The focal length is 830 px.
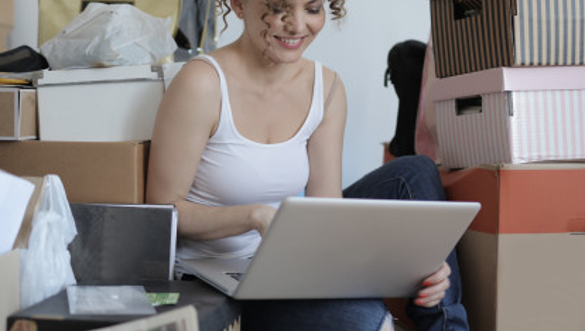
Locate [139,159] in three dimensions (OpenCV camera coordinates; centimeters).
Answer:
(-25, -1, 136)

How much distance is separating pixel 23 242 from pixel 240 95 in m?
0.46

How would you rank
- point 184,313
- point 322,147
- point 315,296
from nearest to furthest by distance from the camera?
point 184,313, point 315,296, point 322,147

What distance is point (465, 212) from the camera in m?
1.09

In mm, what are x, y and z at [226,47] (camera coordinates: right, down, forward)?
(-113, -203, 1421)

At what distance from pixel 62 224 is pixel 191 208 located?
0.75 feet

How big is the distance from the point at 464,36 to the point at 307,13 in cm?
32

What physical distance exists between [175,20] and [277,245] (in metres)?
0.91

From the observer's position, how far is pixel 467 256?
1.43m

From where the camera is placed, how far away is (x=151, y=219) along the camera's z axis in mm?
1301

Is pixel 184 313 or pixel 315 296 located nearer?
pixel 184 313

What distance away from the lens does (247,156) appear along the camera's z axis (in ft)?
4.53

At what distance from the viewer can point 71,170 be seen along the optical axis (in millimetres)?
1359

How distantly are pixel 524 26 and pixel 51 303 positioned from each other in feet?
2.78

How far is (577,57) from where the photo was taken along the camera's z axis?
137cm

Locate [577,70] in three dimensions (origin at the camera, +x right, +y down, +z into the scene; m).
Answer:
(0.47, -0.16, 1.38)

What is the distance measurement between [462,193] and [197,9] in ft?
2.57

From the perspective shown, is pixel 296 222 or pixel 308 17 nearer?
pixel 296 222

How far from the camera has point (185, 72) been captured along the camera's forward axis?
133 cm

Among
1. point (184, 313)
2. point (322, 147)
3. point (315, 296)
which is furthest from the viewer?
point (322, 147)

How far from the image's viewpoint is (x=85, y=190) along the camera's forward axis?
53.0 inches

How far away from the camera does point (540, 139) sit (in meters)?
1.37
